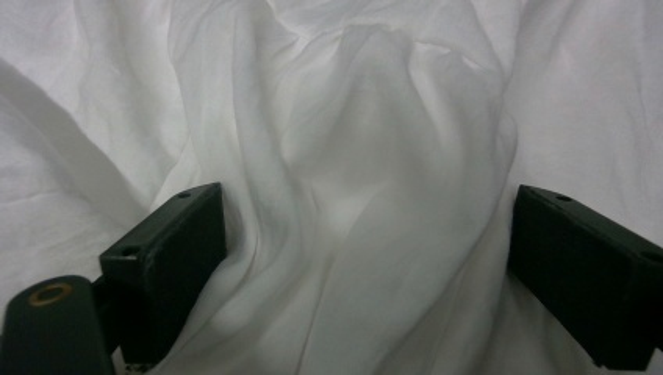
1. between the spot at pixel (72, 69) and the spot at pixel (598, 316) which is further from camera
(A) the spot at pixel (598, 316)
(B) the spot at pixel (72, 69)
B
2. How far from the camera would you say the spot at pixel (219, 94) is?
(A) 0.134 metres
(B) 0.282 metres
A
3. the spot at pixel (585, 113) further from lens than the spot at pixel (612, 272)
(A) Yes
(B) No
A
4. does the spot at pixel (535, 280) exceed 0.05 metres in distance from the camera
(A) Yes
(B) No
A
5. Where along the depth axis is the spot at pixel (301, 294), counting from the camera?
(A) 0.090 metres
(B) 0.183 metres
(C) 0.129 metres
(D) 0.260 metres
A
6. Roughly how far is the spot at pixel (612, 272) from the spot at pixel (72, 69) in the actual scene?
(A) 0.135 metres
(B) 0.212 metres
B
